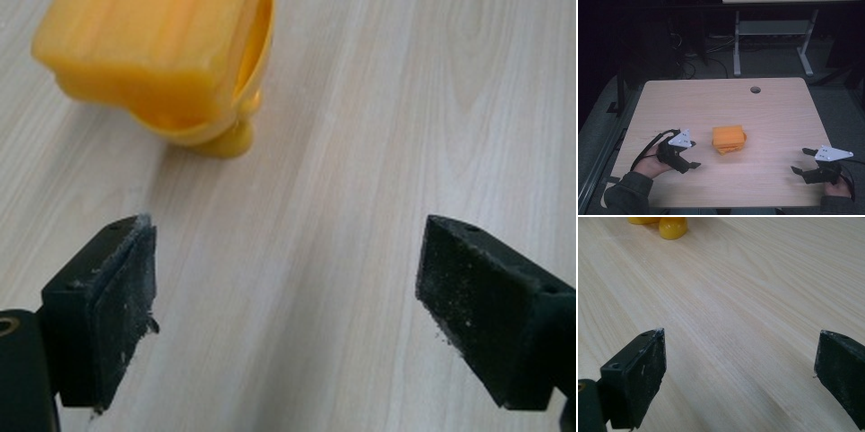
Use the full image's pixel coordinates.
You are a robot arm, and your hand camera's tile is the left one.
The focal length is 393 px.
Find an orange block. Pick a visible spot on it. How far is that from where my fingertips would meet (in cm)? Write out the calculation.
Where the fingertips would meet: at (286, 241), depth ≈ 11.4 cm
Orange block: at (159, 60), depth ≈ 13.2 cm
Ahead = object depth - fingertip depth = 13.2 - 11.4 = 1.8 cm
Right of the fingertips ≈ -4.1 cm
Down from the fingertips ≈ -6.0 cm
Total distance = √(ahead² + right² + down²) = √(1.8² + (-4.1)² + (-6.0)²) = 7.5 cm
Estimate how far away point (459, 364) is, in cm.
16.8
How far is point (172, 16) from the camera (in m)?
0.137
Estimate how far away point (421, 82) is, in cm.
22.3
